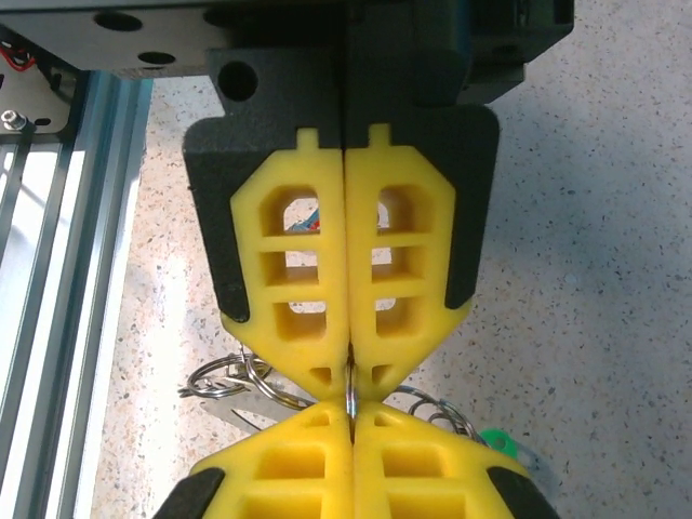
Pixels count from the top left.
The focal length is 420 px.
> Checking: how far is the silvery blade at (247, 408) from my camera right now? (in m)
About 0.236m.
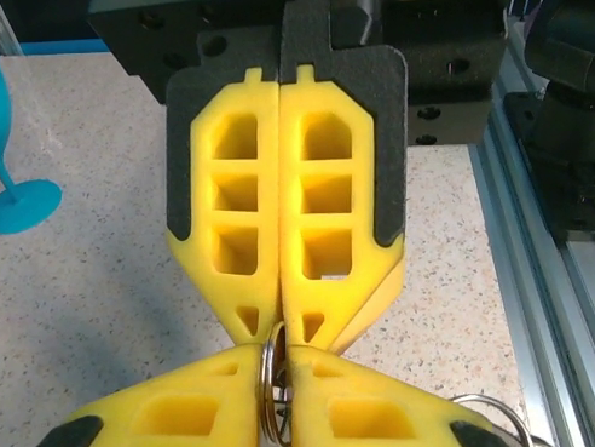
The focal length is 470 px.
> Checking: how far is point (22, 274) from my camera right now? (in m)
About 0.374m.
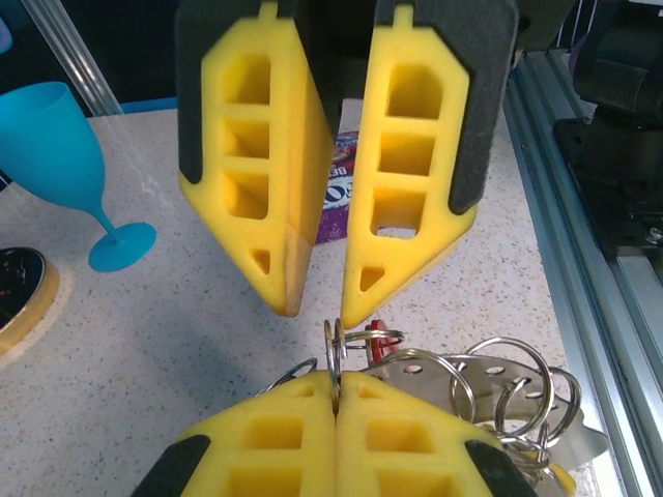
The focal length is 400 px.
> Checking: how far is point (349, 297) from my camera right now? (in m)
About 0.086m.
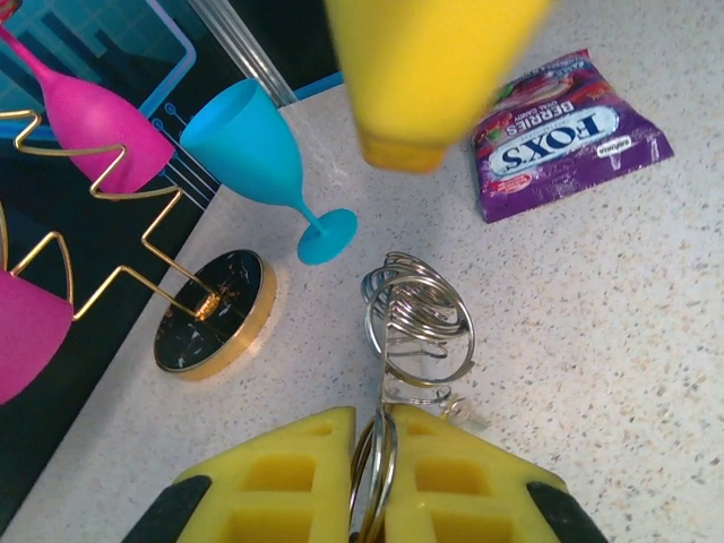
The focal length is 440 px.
> Checking: how far is the purple packet at (566, 125) from my camera right now? (in m)
About 0.345m.
